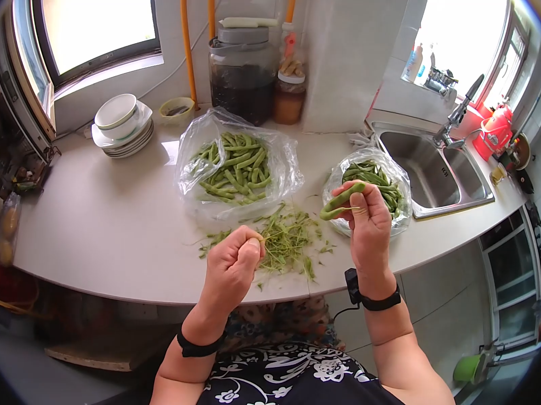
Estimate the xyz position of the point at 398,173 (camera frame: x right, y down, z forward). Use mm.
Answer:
(325, -72, 455)

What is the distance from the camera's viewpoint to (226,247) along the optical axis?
0.762 ft

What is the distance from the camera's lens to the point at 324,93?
0.451 meters

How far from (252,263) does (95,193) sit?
1.860 ft

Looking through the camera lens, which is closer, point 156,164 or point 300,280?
point 300,280

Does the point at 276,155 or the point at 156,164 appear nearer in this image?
the point at 276,155

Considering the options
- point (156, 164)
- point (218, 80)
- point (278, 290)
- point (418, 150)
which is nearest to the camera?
point (278, 290)

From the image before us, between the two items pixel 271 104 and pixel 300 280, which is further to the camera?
pixel 271 104

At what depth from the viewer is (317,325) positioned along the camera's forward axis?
1.579ft

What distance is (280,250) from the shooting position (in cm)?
37.9

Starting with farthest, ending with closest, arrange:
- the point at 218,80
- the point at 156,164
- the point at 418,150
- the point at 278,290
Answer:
the point at 418,150, the point at 156,164, the point at 218,80, the point at 278,290

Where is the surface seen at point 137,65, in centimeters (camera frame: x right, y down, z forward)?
(-43.4, -44.7, 46.6)

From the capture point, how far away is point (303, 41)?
0.421 meters

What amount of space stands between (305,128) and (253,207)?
31.3 centimetres

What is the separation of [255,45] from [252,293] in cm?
51.1

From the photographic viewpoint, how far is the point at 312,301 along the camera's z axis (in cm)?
51.1

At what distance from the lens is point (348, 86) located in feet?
1.410

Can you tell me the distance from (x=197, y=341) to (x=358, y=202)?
0.287 m

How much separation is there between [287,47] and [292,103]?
0.534 ft

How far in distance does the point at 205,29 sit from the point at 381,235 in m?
0.592

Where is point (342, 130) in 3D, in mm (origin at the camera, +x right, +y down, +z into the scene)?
(213, -211, 566)

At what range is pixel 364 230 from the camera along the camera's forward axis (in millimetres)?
245

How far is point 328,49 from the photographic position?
0.345m
